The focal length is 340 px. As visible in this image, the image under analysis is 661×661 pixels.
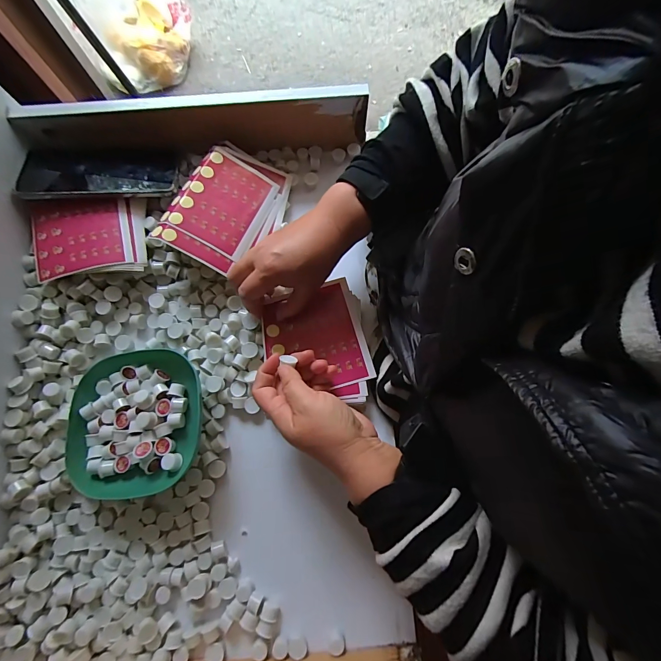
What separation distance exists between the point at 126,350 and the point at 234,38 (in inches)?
51.21

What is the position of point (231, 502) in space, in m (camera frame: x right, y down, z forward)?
(-0.103, 0.179, 0.351)

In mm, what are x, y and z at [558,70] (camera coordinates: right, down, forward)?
(87, -99, 129)

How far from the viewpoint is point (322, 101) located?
0.374 m

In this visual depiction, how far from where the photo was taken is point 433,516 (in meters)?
0.239

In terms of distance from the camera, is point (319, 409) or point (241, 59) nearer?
point (319, 409)

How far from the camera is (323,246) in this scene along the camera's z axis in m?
0.314

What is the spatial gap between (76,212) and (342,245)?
11.95 inches

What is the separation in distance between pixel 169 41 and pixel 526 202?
4.511 feet

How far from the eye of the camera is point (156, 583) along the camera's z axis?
32.7 cm

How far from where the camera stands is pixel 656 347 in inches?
4.74

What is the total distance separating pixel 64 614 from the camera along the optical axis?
1.030ft

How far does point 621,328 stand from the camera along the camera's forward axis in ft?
0.427

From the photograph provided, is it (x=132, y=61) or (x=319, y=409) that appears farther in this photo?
(x=132, y=61)

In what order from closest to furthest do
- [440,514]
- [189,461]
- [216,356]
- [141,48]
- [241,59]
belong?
1. [440,514]
2. [189,461]
3. [216,356]
4. [141,48]
5. [241,59]

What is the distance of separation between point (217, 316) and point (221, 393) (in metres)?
0.087

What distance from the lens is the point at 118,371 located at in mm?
354

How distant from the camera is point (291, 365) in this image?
0.315 meters

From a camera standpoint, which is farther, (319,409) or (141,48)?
(141,48)

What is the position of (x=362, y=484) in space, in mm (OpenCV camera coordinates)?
(25, 117, 257)

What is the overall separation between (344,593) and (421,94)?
1.558 ft

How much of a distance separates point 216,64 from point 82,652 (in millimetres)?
1463

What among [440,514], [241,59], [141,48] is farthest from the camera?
[241,59]
